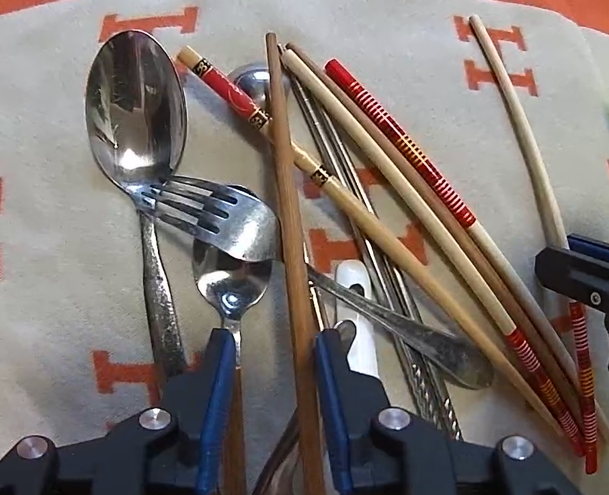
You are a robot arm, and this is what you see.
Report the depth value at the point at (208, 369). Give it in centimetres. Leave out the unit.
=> 10
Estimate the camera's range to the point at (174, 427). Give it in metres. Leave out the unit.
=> 0.07
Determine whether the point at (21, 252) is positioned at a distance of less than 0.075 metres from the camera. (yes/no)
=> No
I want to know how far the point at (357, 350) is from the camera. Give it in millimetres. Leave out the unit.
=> 144
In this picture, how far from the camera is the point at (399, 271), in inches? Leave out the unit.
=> 6
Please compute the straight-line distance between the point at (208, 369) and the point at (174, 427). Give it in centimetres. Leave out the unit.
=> 2
